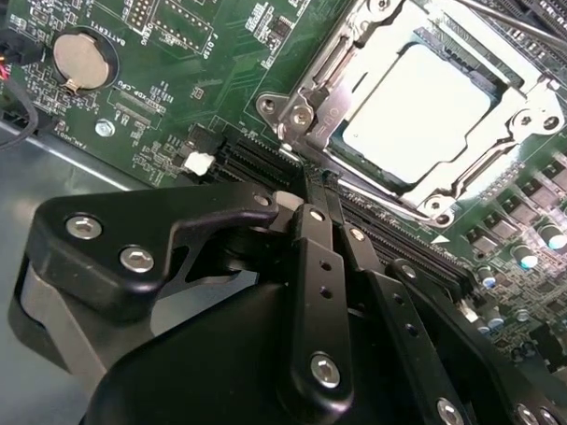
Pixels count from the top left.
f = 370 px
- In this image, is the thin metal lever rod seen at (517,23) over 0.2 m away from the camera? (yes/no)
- No
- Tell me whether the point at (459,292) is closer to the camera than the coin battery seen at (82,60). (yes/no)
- No
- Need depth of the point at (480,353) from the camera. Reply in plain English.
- Looks like 0.091 m.
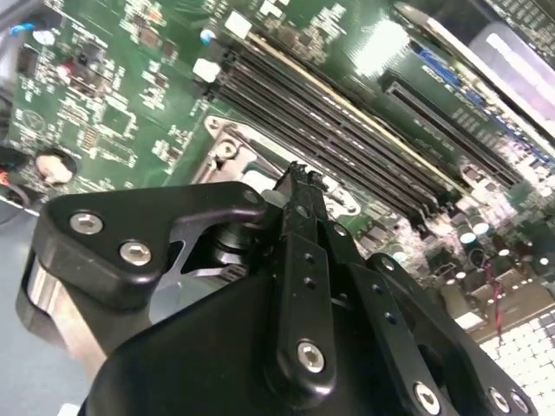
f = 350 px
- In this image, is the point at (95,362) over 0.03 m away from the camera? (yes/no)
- Yes
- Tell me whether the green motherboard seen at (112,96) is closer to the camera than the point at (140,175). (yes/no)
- Yes
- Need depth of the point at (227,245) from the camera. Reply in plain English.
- Looks like 0.107 m.
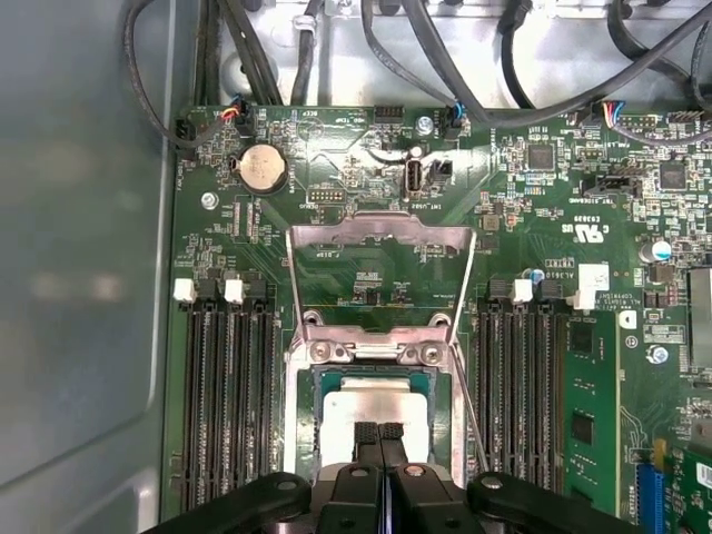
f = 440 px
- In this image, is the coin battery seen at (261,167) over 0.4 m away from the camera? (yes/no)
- No
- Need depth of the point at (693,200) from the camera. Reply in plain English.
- Looks like 0.192 m.
